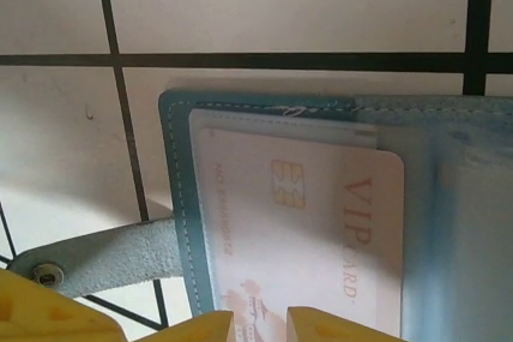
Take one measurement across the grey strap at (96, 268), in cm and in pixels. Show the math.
Real span ≈ 1.9 cm
Opposite edges: (89, 234), (101, 291)
Span in pixels = √((101 − 89)² + (291 − 234)²) = 58 px
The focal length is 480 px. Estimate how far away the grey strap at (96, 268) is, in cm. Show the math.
Depth = focal length × real span ÷ span in pixels = 480 × 1.9 ÷ 58 = 15.7 cm
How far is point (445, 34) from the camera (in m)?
0.089
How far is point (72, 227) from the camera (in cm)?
18.9
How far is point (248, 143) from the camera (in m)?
0.115
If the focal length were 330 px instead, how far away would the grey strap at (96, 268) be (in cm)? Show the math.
Depth = focal length × real span ÷ span in pixels = 330 × 1.9 ÷ 58 = 10.8 cm
